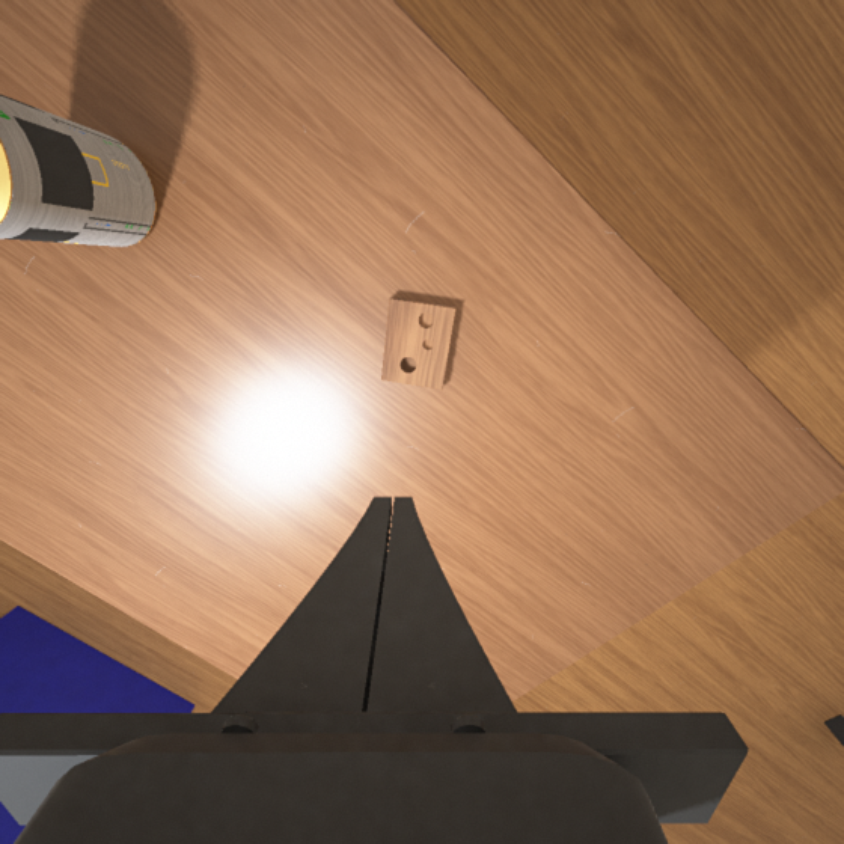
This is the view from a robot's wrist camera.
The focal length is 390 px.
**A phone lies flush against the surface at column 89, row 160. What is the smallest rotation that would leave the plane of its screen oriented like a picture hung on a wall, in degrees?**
0 degrees

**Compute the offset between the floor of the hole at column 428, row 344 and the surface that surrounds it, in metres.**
0.003m

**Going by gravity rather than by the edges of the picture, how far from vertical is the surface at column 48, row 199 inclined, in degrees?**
0 degrees

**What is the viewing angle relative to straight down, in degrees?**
22 degrees

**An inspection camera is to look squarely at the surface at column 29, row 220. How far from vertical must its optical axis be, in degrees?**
90 degrees

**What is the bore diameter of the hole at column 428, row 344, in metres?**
0.009m

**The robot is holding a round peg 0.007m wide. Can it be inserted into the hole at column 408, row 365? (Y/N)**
Y

